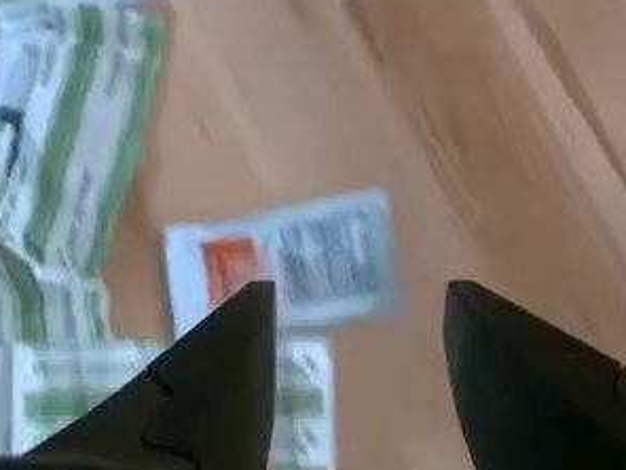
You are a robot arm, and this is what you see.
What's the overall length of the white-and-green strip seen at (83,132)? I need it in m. 0.080
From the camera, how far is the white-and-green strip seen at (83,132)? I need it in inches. 7.8
